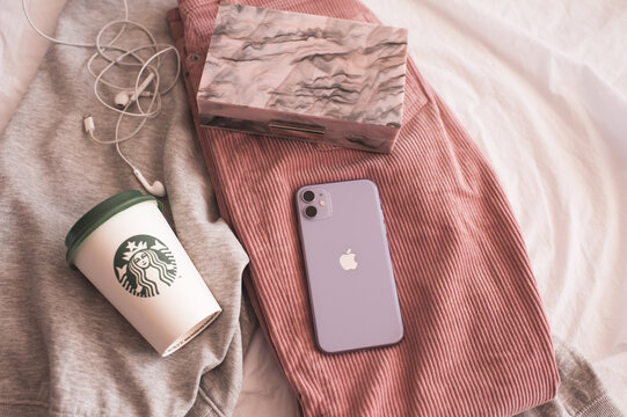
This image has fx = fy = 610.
[request] Estimate the physical length of the smartphone at (348,265) from the picture.
1. 151 mm
2. 493 mm
3. 224 mm
4. 332 mm
[reply] 1
[request] Estimate the physical length of the paper coffee cup at (143,270) from the picture.
1. 90 mm
2. 194 mm
3. 132 mm
[reply] 3
[request] Estimate the physical length of the green cup lid at (102,218) from the picture.
1. 72 mm
2. 39 mm
3. 12 mm
4. 22 mm
[reply] 1
[request] Would you mind estimating how wide the paper coffee cup at (143,270) is?
1. 50 mm
2. 74 mm
[reply] 2
[request] How wide does the hand have to open to take the smartphone at (348,265)?
1. 164 mm
2. 77 mm
[reply] 2
